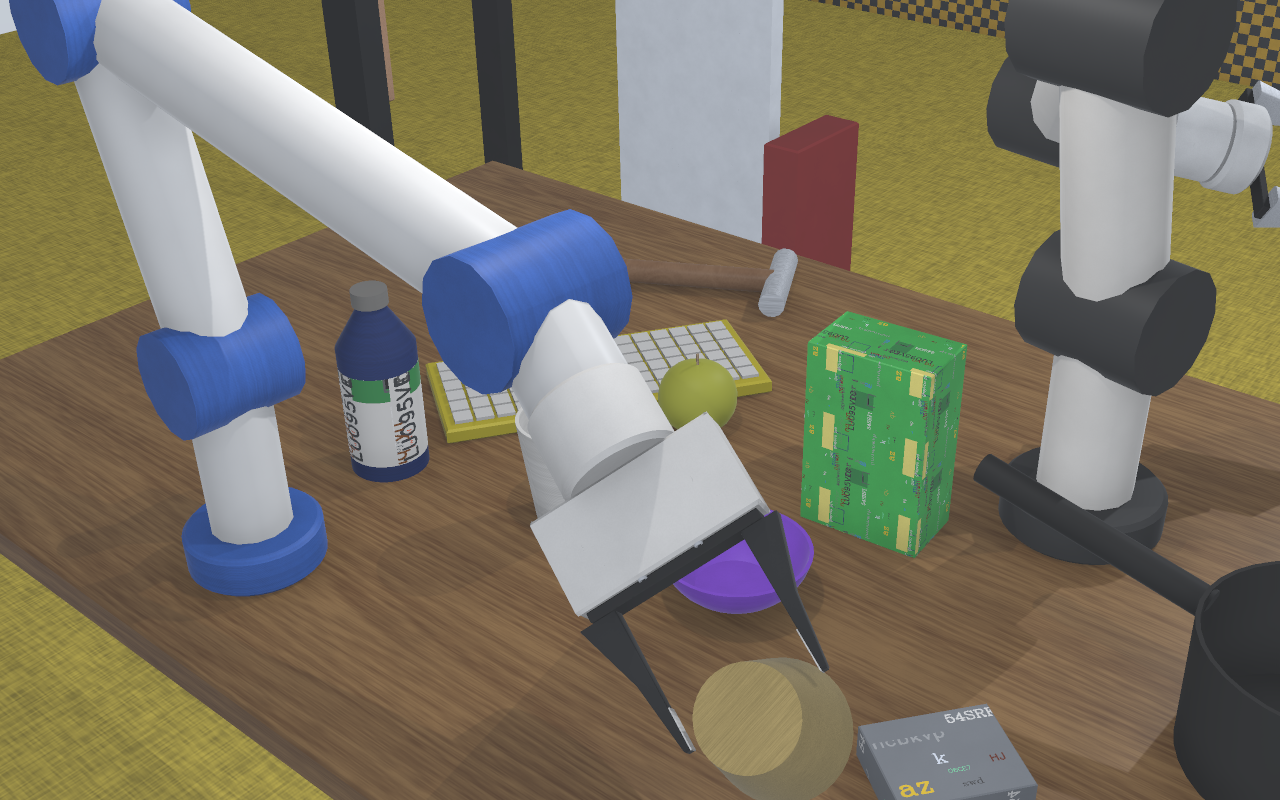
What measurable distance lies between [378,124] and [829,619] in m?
1.460

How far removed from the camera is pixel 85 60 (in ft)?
2.996

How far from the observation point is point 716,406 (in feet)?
3.974

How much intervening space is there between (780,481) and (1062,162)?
36.4cm

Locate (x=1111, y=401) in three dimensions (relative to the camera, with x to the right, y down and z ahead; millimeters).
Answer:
(342, 1, 1027)

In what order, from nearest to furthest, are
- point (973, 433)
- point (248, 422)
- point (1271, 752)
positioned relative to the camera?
point (1271, 752) → point (248, 422) → point (973, 433)

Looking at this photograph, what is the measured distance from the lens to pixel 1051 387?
1065mm

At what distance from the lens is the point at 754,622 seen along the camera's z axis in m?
1.024

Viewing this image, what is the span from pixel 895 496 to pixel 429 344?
0.538 metres

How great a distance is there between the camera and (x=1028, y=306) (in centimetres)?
103.0

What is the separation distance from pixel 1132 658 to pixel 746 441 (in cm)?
38.3

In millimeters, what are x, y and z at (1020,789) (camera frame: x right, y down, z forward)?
(227, 233, 847)

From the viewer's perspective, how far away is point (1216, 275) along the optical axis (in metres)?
3.185

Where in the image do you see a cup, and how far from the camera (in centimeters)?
[774, 727], 65.4 centimeters

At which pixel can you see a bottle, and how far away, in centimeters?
(381, 389), 114.7 centimeters

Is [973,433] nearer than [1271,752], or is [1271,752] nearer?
[1271,752]

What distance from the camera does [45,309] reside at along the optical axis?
3164 millimetres

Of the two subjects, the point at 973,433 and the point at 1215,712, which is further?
the point at 973,433

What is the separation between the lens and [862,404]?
105.0 cm
